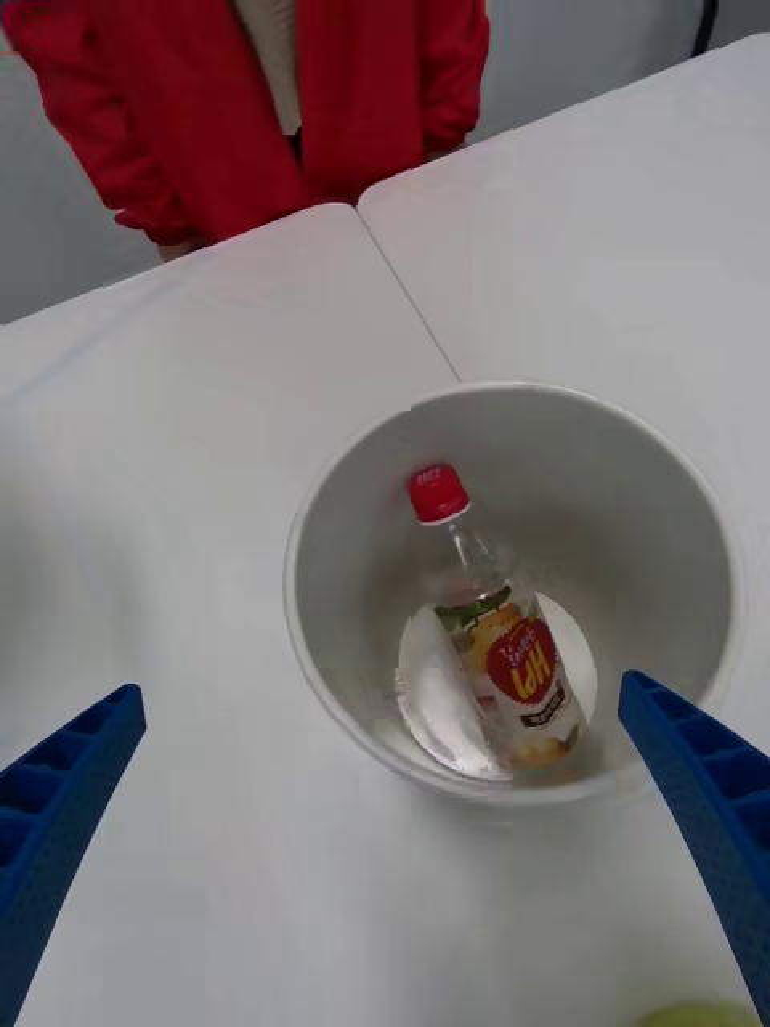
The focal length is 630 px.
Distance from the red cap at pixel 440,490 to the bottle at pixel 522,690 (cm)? Best guess: 13.0 centimetres.
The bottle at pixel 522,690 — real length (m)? 0.205 metres end to end.
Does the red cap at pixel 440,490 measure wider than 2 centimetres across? Yep.
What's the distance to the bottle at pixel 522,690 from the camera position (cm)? Estimated at 37.7 centimetres.
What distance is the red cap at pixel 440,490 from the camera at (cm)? It's 36.5 centimetres away.
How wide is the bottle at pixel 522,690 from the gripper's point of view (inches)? Just about 2.3 inches.
